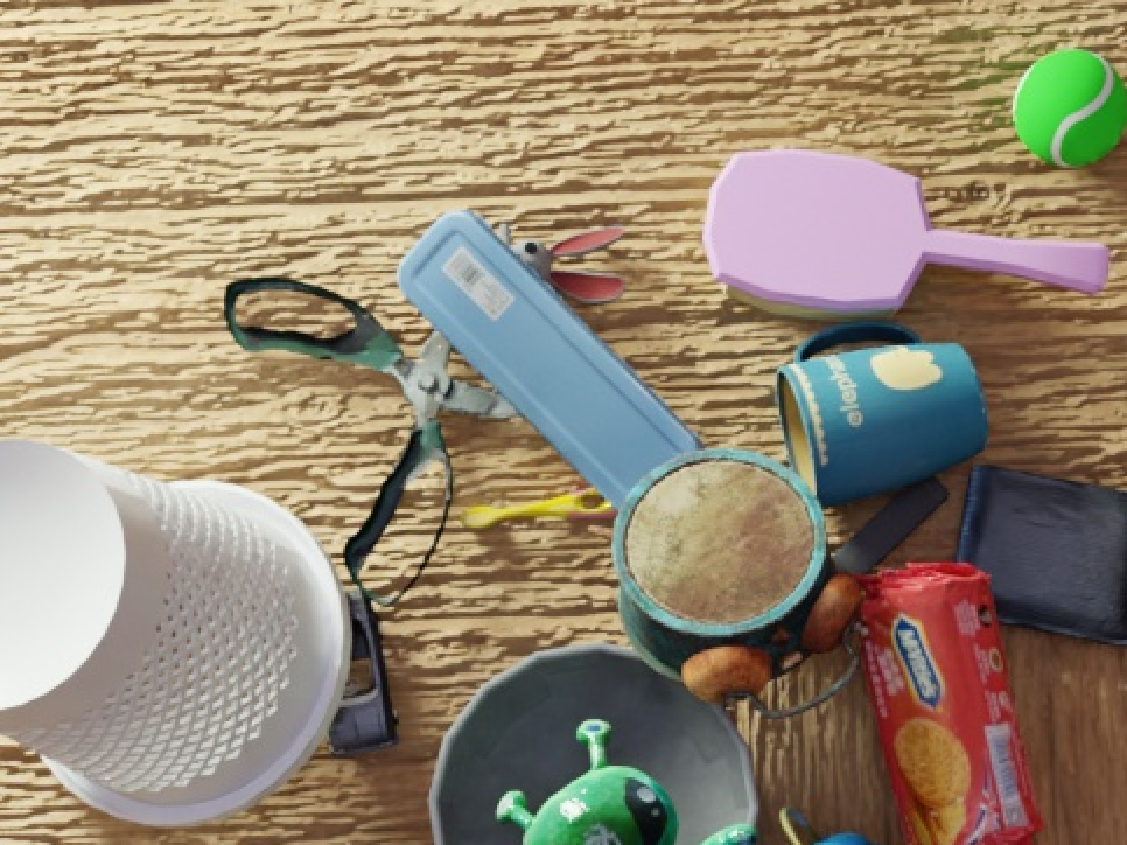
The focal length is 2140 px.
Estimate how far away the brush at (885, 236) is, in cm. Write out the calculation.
Opposite edges: (704, 221), (1107, 269)
Physical size across the line of sight ≈ 23.2 cm
Apparent size = √((1107 − 704)² + (269 − 221)²) = 406 px
Distance = focal length × physical size / apparent size = 2140 × 23.2 / 406 = 122.3 cm
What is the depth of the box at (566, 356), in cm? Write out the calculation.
Opposite edges: (423, 235), (655, 467)
Physical size across the line of sight ≈ 18.6 cm
Apparent size = √((655 − 423)² + (467 − 235)²) = 328 px
Distance = focal length × physical size / apparent size = 2140 × 18.6 / 328 = 121.4 cm
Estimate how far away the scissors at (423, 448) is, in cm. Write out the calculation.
Opposite edges: (240, 279), (397, 602)
Physical size across the line of sight ≈ 20.5 cm
Apparent size = √((397 − 240)² + (602 − 279)²) = 359 px
Distance = focal length × physical size / apparent size = 2140 × 20.5 / 359 = 122.2 cm
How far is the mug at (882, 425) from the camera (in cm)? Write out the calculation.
Opposite edges: (779, 413), (988, 413)
Physical size across the line of sight ≈ 11.7 cm
Apparent size = 988 − 779 = 209 px
Distance = focal length × physical size / apparent size = 2140 × 11.7 / 209 = 119.8 cm
